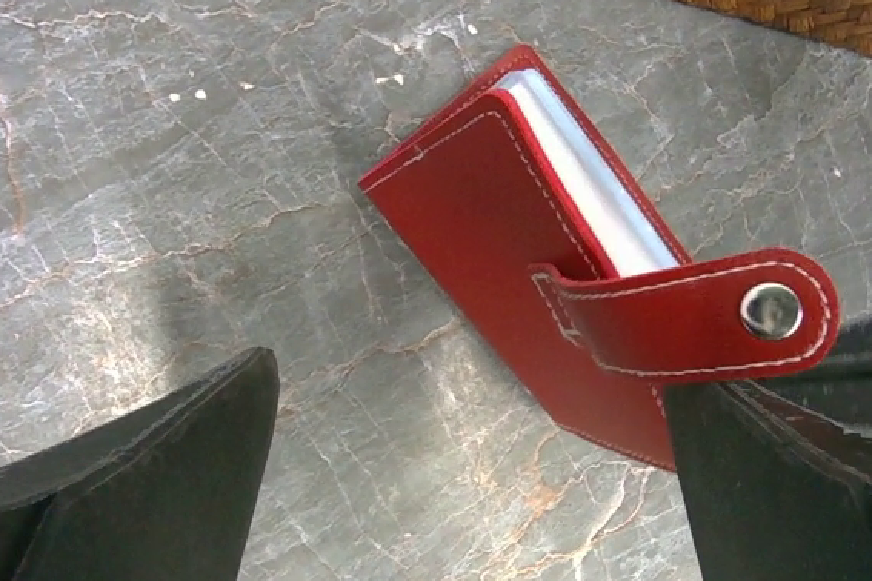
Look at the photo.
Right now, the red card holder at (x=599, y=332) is 1.2in from the gripper tips.
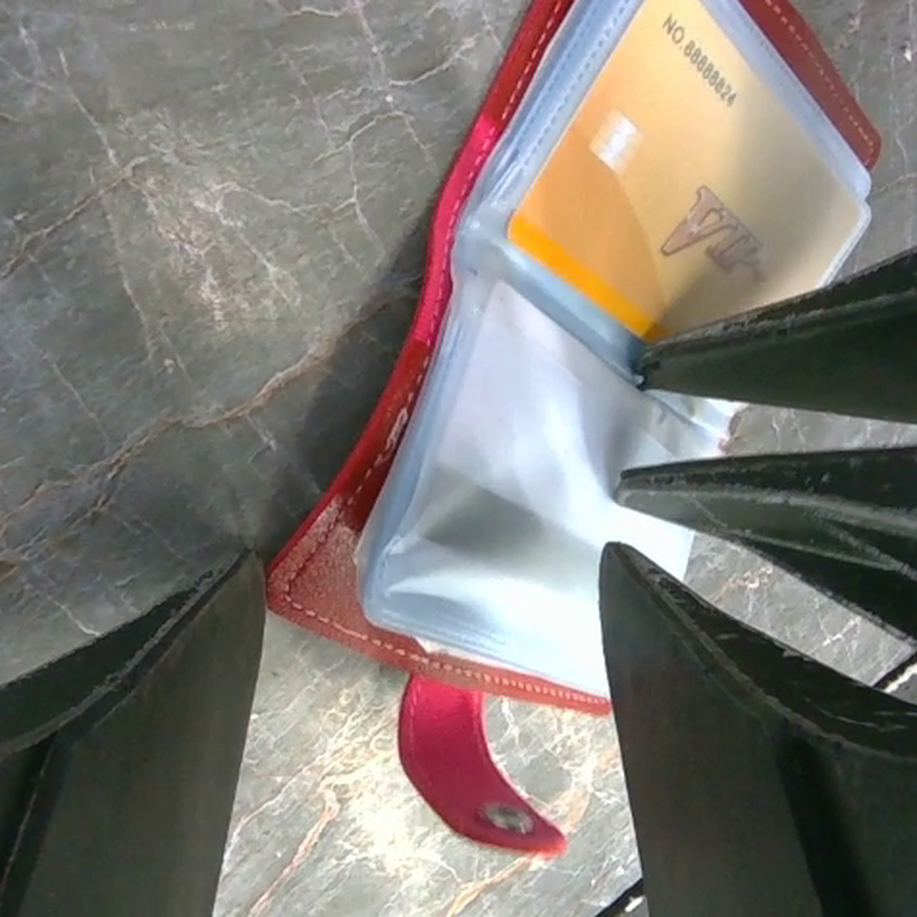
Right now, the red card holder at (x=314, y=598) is 1.0in from the gripper tips.
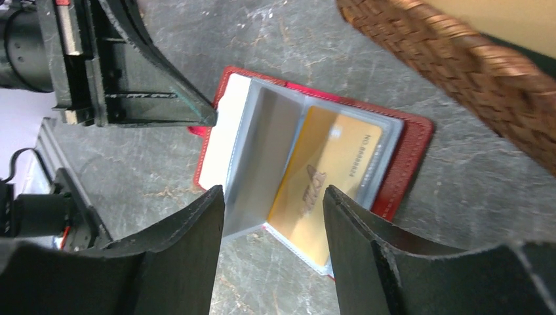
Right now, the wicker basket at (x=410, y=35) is 3.6in from the gripper tips.
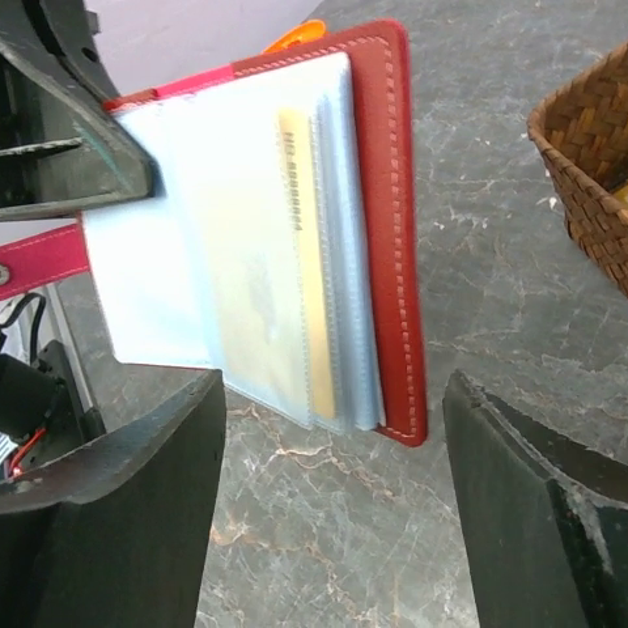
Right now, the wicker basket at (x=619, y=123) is 8.8in from the gripper tips.
